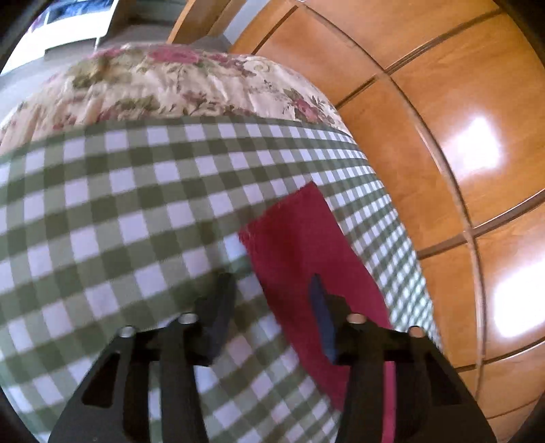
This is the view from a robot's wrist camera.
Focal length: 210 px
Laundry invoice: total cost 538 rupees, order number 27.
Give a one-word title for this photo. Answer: Fabric
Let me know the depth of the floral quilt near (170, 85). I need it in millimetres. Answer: Around 145 mm.
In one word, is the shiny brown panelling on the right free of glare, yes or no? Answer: No
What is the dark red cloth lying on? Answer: Green-and-white checked fabric
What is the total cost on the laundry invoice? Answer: The total cost is 538 rupees.
